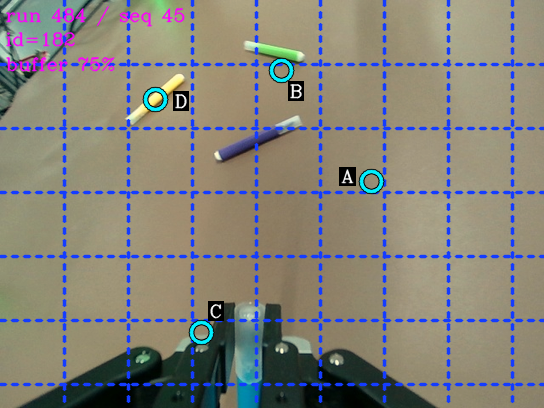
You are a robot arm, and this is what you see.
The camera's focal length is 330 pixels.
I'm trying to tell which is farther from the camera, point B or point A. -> point B
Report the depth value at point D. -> around 601 mm
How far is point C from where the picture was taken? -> around 357 mm
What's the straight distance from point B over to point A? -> around 273 mm
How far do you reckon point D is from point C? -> around 436 mm
